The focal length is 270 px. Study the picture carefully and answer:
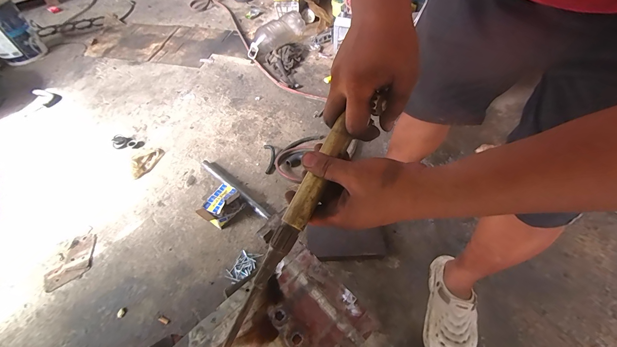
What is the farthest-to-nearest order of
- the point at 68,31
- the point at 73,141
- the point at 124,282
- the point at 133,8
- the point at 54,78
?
the point at 133,8 > the point at 68,31 > the point at 54,78 > the point at 73,141 > the point at 124,282

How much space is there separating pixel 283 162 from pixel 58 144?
3.415 ft

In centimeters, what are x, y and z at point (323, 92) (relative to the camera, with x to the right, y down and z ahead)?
(7.7, -42.0, 141.5)

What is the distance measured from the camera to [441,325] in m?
0.74

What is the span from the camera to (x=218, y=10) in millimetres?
2030

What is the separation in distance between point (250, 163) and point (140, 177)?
0.46 metres

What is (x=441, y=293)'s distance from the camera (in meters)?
0.77

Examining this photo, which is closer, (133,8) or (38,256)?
(38,256)

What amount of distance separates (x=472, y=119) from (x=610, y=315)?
2.410 ft

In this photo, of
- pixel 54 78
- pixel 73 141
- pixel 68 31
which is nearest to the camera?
pixel 73 141

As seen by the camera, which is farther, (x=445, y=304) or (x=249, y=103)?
(x=249, y=103)

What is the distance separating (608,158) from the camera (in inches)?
7.96

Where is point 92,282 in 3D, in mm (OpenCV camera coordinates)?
(-712, 358, 899)

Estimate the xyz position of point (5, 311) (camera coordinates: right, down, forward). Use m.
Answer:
(-0.933, 0.426, 0.839)

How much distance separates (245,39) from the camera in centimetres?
176.1

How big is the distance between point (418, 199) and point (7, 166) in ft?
5.51

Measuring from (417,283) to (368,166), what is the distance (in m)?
0.77

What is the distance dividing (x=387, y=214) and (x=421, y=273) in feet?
2.46

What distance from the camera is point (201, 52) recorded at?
1.70 m

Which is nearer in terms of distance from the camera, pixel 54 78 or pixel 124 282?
pixel 124 282

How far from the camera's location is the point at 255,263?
92.4cm

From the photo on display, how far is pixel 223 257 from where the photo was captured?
0.95 meters

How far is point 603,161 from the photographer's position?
7.98 inches
